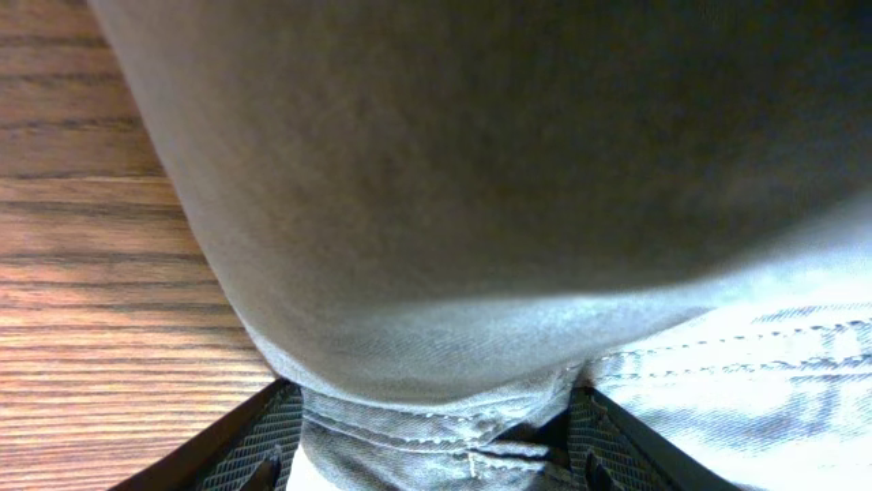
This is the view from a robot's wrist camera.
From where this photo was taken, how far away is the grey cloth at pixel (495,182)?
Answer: 63 millimetres
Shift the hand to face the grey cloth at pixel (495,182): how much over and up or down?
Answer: 9 millimetres to the right, then 53 millimetres up
